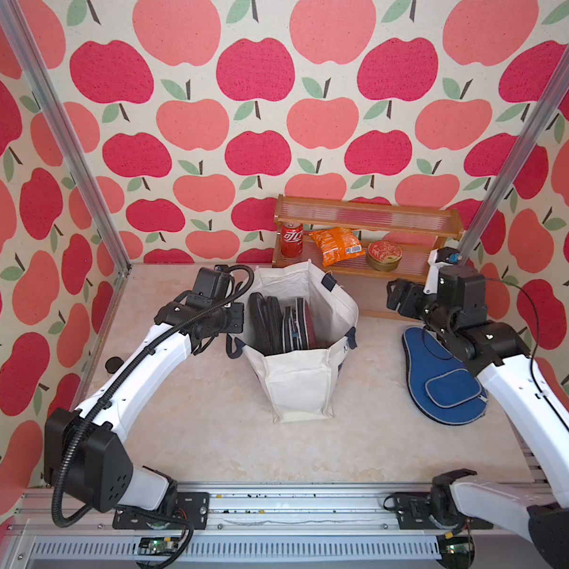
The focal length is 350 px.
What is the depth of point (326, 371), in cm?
76.8
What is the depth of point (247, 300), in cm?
90.2
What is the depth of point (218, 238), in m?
1.186
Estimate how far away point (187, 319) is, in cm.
56.1
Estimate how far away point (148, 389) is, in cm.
49.2
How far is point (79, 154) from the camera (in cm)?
94.2
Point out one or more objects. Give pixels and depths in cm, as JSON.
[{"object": "orange snack bag", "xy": [339, 244], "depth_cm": 101.3}, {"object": "red cola can", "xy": [292, 233], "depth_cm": 96.4}]
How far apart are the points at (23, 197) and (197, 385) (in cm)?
60.3
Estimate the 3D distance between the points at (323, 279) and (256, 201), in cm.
37.8
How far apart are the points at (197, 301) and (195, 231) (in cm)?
59.4
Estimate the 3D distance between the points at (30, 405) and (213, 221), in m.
0.706
